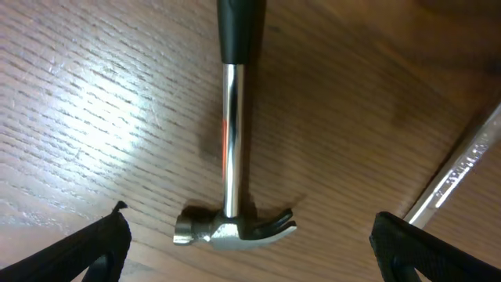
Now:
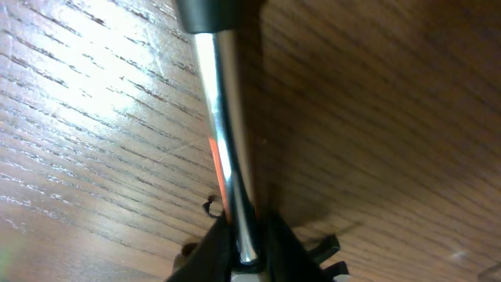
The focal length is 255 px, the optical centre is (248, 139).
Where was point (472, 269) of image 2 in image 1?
hidden
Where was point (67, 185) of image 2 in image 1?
[101, 194]
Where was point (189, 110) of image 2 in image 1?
[172, 142]
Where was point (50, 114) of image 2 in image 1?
[97, 150]
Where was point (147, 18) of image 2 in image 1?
[150, 99]
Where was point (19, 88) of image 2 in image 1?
[84, 136]
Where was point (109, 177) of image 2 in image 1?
[127, 187]
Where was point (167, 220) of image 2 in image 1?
[162, 217]
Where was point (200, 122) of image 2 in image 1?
[179, 149]
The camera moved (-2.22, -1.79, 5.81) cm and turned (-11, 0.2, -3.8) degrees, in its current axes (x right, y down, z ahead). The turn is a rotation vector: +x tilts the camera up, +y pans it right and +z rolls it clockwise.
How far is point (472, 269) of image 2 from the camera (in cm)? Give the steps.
Same point in image 1: hidden, so can't triangulate
Depth ≈ 11.4 cm
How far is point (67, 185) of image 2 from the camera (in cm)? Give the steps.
Same point in image 1: (101, 194)
Lens distortion: small
With the camera's turn undone = (101, 194) rotated by (11, -0.2, 3.8) degrees = (101, 135)
Disparity in y = 135 - 185 = -50 px
Pixels from centre = 135 - 139 = -4 px
Depth = (focal length × move down - pixels from centre × move ahead) / disparity = (255 × (-1.79) - (-4) × 5.81) / (-50) = (-456.45 - (-23.24)) / (-50) = -433.21 / (-50) = 8.7 cm
